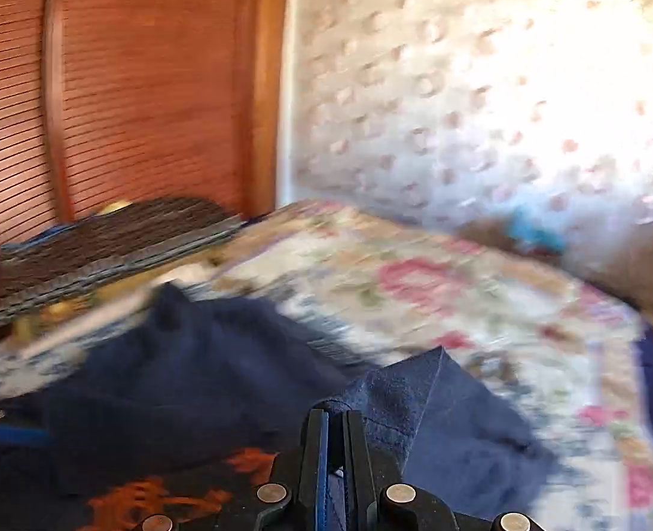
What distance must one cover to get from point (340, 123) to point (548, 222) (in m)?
1.290

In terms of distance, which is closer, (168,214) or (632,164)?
(168,214)

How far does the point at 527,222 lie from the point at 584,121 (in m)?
0.639

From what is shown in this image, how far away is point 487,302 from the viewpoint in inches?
38.22

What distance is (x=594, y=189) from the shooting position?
1.494 m

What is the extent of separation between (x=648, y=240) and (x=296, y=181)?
2.141m

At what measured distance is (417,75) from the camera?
1.792 m

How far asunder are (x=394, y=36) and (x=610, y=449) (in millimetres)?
2059

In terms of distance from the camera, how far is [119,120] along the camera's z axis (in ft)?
2.837

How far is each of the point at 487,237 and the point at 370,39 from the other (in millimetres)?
1295

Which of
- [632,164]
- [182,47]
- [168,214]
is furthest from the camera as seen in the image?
[632,164]

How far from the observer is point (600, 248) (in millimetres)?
1540

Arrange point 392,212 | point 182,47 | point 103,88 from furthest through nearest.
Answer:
point 392,212 > point 182,47 > point 103,88

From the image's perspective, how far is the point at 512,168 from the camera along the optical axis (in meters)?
1.721

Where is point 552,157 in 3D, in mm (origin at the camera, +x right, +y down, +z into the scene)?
(1115, -592, 1584)

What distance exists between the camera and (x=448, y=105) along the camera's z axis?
1.773 metres

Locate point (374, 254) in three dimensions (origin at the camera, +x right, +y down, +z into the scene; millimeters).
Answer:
(148, -35, 1164)

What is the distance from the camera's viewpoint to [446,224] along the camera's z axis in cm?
201.0

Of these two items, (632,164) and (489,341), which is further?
(632,164)

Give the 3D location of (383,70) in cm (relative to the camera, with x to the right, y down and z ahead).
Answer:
(30.5, -110.3, 187.6)

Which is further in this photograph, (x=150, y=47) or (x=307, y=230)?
(x=307, y=230)

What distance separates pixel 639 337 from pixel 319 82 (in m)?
2.084

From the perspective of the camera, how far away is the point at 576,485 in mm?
441
